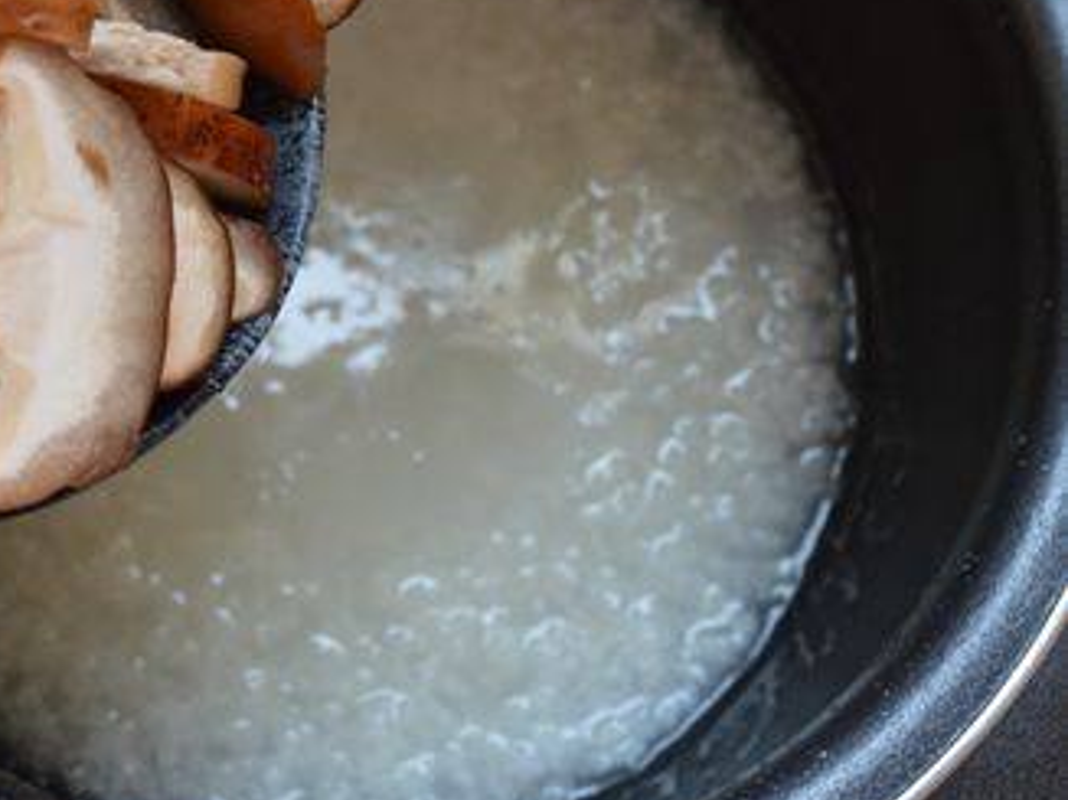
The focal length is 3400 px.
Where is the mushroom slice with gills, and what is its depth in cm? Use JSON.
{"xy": [57, 282], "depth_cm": 42.3}
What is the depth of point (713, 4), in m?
0.578
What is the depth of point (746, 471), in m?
0.556
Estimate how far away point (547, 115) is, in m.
0.572
